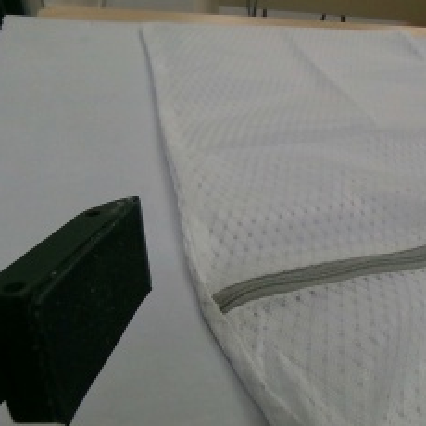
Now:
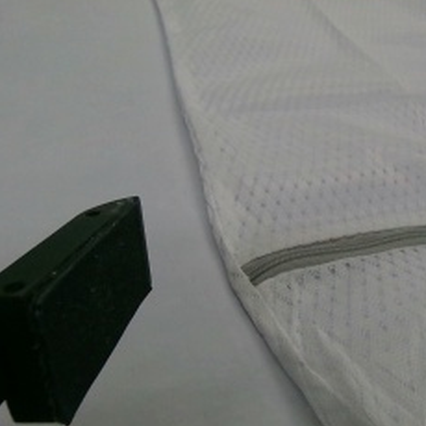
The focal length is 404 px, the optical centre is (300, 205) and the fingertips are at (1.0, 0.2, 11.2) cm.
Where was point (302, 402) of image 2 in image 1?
[263, 423]
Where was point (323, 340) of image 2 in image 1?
[284, 364]
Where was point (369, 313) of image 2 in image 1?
[328, 338]
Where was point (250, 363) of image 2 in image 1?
[217, 387]
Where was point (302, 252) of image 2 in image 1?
[270, 282]
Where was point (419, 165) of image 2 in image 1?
[386, 197]
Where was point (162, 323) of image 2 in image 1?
[136, 350]
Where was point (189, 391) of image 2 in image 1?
[158, 414]
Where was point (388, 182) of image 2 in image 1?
[355, 213]
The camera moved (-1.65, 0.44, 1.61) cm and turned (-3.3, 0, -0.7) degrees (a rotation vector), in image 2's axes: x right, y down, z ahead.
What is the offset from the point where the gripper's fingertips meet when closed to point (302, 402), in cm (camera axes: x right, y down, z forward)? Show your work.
Same point in image 1: (263, 423)
Lens distortion: small
Corrected for the turn = (263, 423) rotated by (3.3, 0, 0.7) degrees = (262, 393)
Shift in x = 262 - 302 = -40 px
Pixels from centre = 262 - 300 = -38 px
Depth = (focal length · move right - pixels from centre · move ahead) / shift = (404 · (-1.65) - (-38) · 1.61) / (-40) = (-666.6 - (-61.18)) / (-40) = -605.42 / (-40) = 15.1 cm
Right of the camera = (x - centre x) · depth / focal length = (302 - 300) · 15.1 / 404 = 0.1 cm
Down from the camera = (y - centre y) · depth / focal length = (402 - 205) · 15.1 / 404 = 7.4 cm
From the fingertips = (right, down, depth) - fingertips = (0.1, 7.4, 15.1) - (1.0, 0.2, 11.2) = (-0.9, 7.2, 3.9) cm
Between the fingers? no
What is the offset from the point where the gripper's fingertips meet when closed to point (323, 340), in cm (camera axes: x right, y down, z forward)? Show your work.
Same point in image 1: (284, 364)
Lens distortion: small
Corrected for the turn = (284, 364) rotated by (3.3, 0, 0.7) degrees = (283, 337)
Shift in x = 283 - 323 = -40 px
Pixels from centre = 283 - 300 = -17 px
Depth = (focal length · move right - pixels from centre · move ahead) / shift = (404 · (-1.65) - (-17) · 1.61) / (-40) = (-666.6 - (-27.37)) / (-40) = -639.23 / (-40) = 16.0 cm
Right of the camera = (x - centre x) · depth / focal length = (323 - 300) · 16.0 / 404 = 0.9 cm
Down from the camera = (y - centre y) · depth / focal length = (340 - 205) · 16.0 / 404 = 5.3 cm
From the fingertips = (right, down, depth) - fingertips = (0.9, 5.3, 16.0) - (1.0, 0.2, 11.2) = (-0.1, 5.1, 4.8) cm
Between the fingers? no
